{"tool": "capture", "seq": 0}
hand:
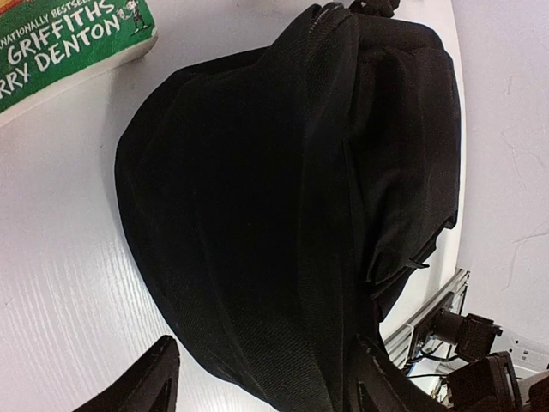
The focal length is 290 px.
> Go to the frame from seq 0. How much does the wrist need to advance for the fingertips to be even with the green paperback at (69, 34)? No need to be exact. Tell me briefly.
7 centimetres or so.
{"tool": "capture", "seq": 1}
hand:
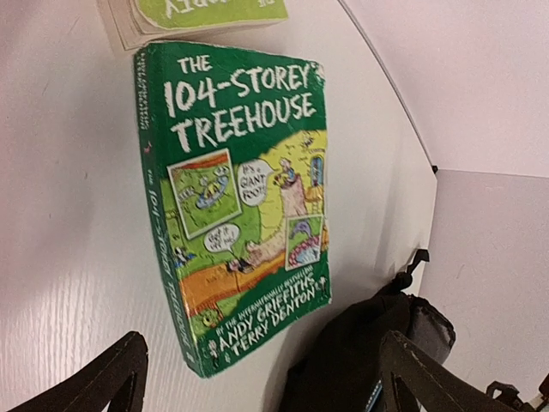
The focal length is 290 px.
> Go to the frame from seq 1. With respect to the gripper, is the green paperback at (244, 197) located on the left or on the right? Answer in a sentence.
I'm going with left.
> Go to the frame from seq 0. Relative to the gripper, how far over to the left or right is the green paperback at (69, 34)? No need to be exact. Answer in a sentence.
My estimate is 10 centimetres to the left.
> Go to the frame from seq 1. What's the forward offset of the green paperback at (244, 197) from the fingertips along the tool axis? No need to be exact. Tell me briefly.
9 centimetres ahead.
